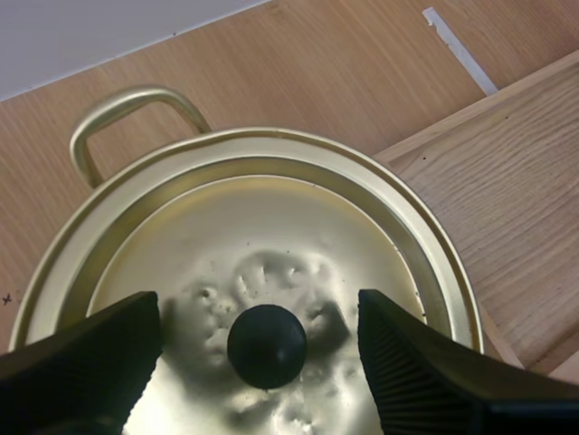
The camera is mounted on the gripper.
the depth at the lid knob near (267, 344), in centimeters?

Approximately 10.4 centimeters.

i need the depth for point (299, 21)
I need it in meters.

The camera is 0.264 meters from point (299, 21).

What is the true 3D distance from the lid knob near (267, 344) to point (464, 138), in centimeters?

I'd say 20.6 centimeters.

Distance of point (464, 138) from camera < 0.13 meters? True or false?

false

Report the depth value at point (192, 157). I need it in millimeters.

Close to 144 millimeters.

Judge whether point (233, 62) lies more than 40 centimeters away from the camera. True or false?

false

